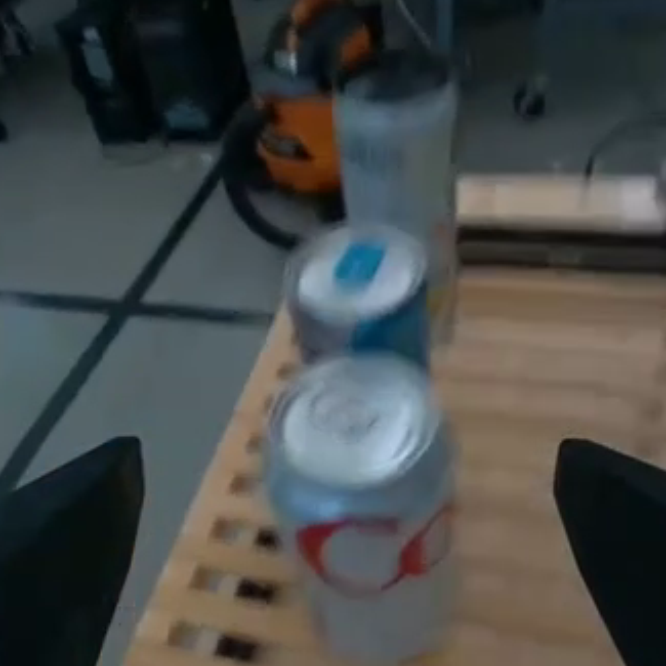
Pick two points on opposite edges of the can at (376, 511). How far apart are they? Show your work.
True size: about 5.4 cm
Opposite edges: (276, 513), (452, 510)
Apparent size = sqrt((452 - 276)^2 + (513 - 510)^2) = 176 px
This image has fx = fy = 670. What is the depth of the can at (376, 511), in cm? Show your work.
Depth = focal length * true size / apparent size = 670 * 5.4 / 176 = 20.6 cm
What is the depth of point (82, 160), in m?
3.04
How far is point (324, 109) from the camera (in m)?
2.18
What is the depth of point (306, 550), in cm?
20.8
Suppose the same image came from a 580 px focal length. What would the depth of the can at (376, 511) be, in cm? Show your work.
Depth = focal length * true size / apparent size = 580 * 5.4 / 176 = 17.8 cm
